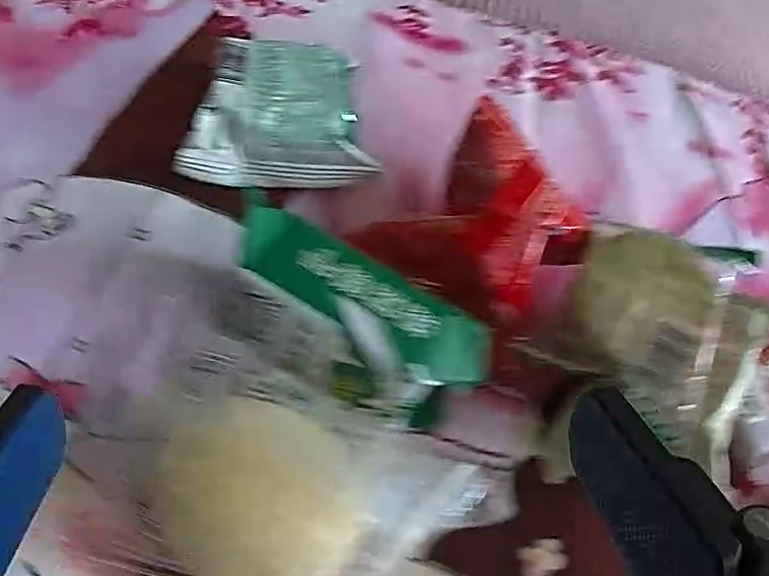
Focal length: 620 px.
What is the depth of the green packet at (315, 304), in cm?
16.6
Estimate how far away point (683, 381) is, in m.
0.154
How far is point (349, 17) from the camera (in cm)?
30.1
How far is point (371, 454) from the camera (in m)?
0.182
